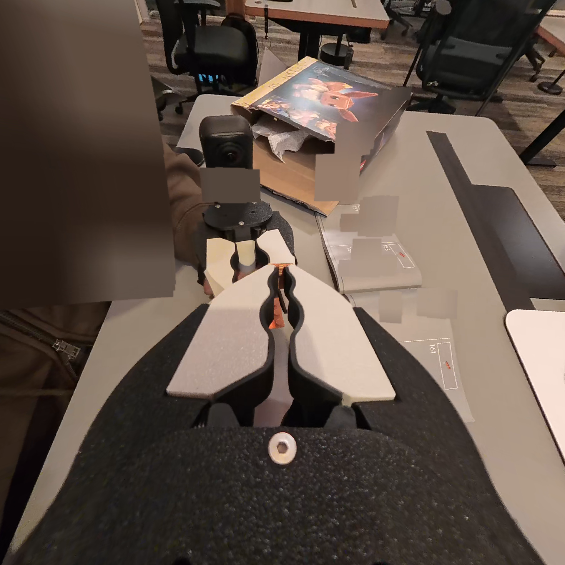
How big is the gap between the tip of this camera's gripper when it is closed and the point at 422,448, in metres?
0.107

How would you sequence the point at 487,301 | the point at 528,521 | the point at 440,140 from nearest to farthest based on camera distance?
the point at 528,521 → the point at 487,301 → the point at 440,140

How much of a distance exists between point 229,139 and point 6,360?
0.279 m

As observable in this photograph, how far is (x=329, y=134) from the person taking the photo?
1.347 ft

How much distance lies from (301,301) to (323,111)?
0.482m

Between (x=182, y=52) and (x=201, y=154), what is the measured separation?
64.85 inches

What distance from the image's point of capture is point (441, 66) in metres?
1.657

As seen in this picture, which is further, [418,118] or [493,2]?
[493,2]

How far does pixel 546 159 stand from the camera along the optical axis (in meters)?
1.961

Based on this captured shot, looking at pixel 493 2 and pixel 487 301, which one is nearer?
pixel 487 301

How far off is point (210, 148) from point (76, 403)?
30.9 cm

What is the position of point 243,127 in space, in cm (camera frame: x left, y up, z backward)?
(3.3, 13.1, -20.0)

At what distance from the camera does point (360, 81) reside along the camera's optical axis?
510 mm

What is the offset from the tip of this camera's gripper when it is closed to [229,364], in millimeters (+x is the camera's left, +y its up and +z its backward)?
(16, -33, 72)

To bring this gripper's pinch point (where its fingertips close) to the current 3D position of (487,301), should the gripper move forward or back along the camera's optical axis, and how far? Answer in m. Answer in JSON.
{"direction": "forward", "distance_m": 0.214}

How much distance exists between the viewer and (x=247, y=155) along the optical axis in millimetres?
218

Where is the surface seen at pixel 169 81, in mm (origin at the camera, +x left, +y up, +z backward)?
(1058, 1886, -2229)

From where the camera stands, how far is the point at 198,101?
582 millimetres

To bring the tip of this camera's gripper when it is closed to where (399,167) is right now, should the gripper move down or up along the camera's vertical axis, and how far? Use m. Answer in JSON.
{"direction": "up", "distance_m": 0.234}

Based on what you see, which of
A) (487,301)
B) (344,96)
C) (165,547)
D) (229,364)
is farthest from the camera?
(344,96)

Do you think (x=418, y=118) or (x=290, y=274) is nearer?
(x=290, y=274)

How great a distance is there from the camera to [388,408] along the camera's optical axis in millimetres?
62

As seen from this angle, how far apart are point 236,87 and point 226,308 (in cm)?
251.6

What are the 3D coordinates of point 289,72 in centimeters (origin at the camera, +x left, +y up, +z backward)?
(-1.5, 45.1, -51.0)

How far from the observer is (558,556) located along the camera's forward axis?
0.228 m

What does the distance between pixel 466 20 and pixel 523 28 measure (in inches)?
12.93

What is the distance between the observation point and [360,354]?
2.99 inches
